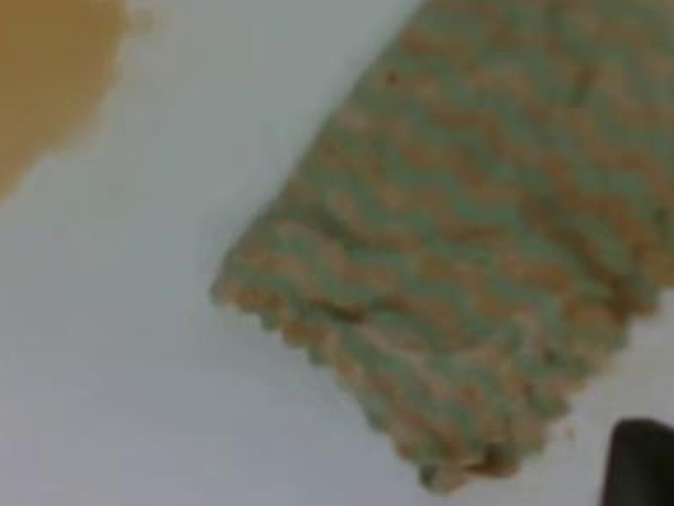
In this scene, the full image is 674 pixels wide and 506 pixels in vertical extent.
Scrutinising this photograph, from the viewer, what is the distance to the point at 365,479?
0.303 metres

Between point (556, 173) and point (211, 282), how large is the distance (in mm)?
105

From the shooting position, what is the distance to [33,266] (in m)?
0.325

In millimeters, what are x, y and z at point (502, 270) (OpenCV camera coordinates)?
(46, 5, 300)

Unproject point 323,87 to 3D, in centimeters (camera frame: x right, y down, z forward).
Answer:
(-0.4, -5.0, 32.1)

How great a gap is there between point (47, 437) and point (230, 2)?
0.477ft

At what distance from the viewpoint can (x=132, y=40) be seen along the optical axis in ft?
1.087

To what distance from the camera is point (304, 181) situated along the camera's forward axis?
316mm

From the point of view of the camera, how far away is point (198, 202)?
321 mm

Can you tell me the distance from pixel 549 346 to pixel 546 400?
0.58 inches

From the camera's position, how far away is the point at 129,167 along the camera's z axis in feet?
1.069

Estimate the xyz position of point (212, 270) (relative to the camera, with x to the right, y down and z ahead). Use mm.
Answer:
(-37, 5, 317)

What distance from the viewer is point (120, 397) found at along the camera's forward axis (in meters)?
0.316

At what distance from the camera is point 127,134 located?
32.7 cm

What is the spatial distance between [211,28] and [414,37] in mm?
64

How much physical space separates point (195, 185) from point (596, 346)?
0.414 ft

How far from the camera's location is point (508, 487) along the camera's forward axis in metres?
0.297

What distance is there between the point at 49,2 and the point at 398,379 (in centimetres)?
16.4
